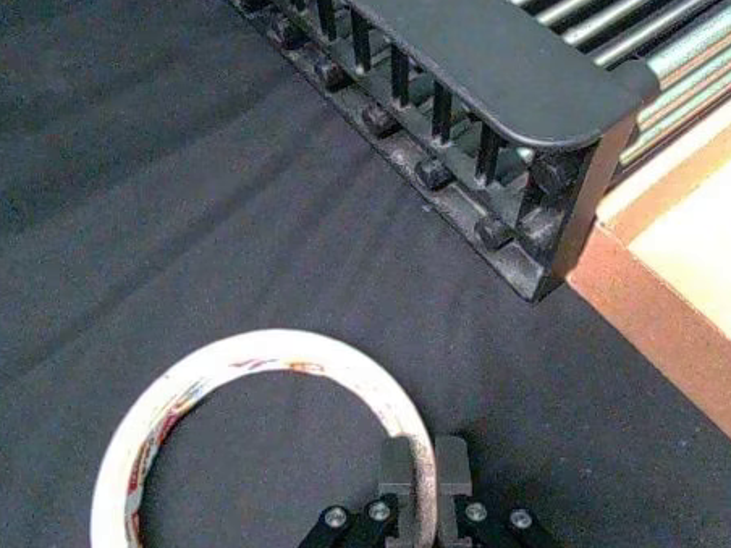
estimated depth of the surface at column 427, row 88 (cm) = 24.0
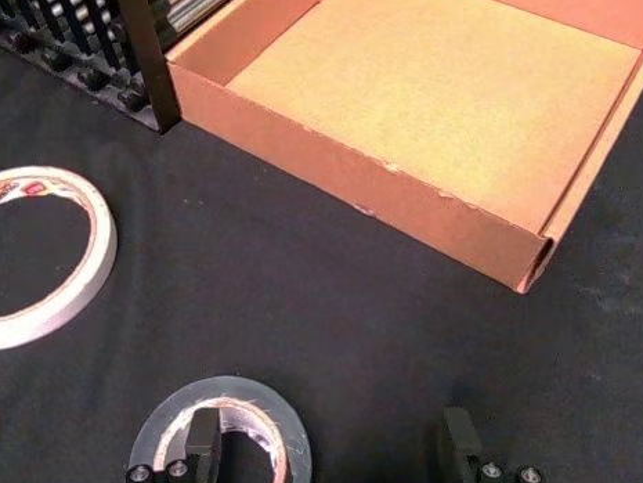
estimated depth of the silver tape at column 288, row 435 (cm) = 19.2
